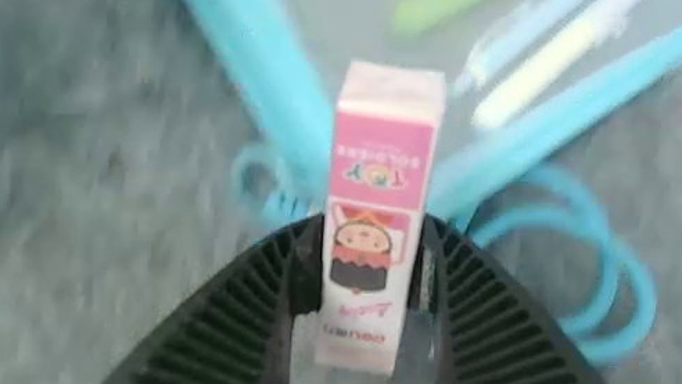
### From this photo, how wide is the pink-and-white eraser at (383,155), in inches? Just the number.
0.7

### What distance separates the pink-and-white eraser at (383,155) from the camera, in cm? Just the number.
10.4

